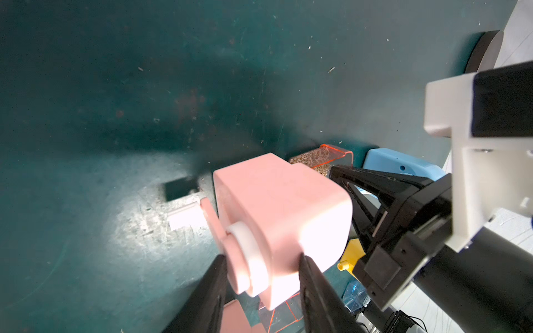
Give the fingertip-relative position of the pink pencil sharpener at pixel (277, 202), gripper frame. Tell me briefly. Roughly 0.006 m right, 0.028 m up and 0.015 m forward.
